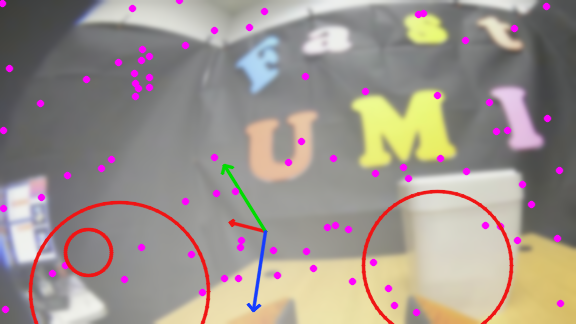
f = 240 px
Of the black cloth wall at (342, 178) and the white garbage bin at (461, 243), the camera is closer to the white garbage bin.
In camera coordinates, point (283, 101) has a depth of 0.93 m.
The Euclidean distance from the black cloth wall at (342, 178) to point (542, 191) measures 0.79 m.
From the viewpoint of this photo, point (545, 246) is 0.32 m away.
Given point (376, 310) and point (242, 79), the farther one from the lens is point (242, 79).
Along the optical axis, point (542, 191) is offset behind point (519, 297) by 0.28 m.
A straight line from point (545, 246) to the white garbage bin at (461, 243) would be 0.54 m long.
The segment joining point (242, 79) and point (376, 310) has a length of 1.10 m.
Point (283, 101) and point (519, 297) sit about 1.01 m from each other.
